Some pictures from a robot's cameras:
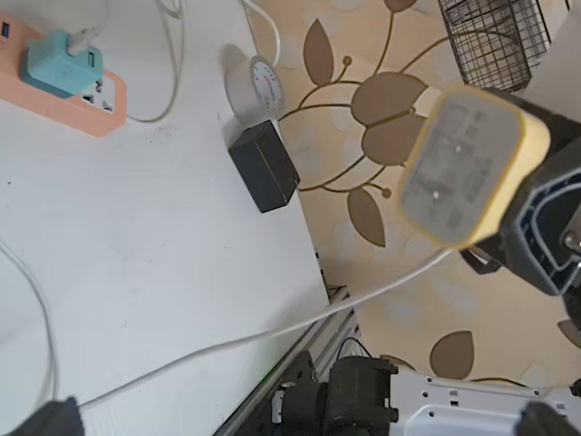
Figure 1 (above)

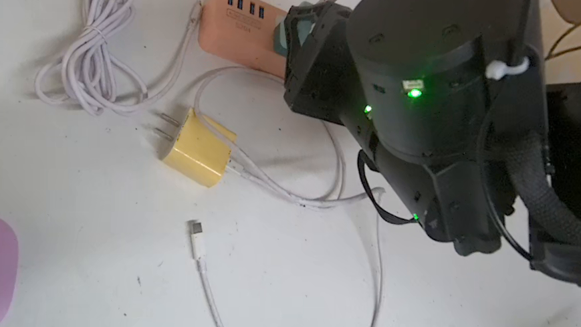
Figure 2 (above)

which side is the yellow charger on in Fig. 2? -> left
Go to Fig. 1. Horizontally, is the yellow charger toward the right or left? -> right
